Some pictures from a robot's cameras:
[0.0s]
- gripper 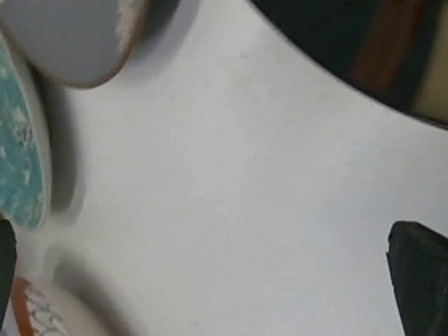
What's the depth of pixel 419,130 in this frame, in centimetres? 17.8 cm.
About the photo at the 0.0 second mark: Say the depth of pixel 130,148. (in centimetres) 32.8 cm.
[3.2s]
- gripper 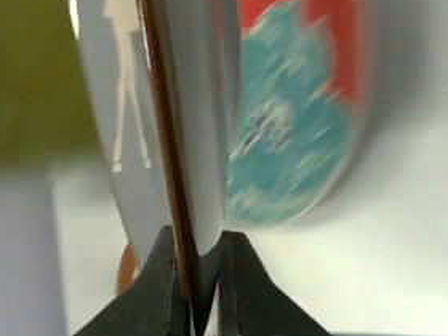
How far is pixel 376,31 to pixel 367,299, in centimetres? 14.1 cm.
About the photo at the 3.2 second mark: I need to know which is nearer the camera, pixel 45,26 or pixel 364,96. Pixel 364,96.
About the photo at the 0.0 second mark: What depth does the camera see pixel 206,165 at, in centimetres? 27.5 cm.
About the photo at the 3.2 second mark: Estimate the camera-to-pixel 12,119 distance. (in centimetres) 47.6 cm.
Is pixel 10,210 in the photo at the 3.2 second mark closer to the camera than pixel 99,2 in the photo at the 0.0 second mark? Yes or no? No.
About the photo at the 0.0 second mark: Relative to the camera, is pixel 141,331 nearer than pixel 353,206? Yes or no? No.
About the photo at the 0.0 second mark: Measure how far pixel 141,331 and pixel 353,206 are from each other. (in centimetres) 24.5 cm.
